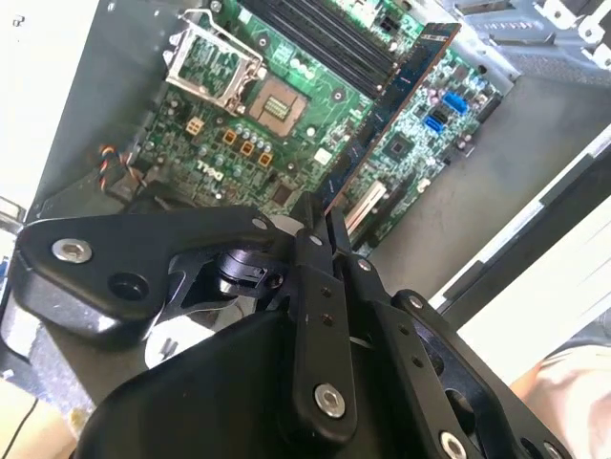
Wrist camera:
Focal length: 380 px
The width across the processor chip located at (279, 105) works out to 1.6 inches.
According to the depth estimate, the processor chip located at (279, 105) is 12.9 inches from the camera.
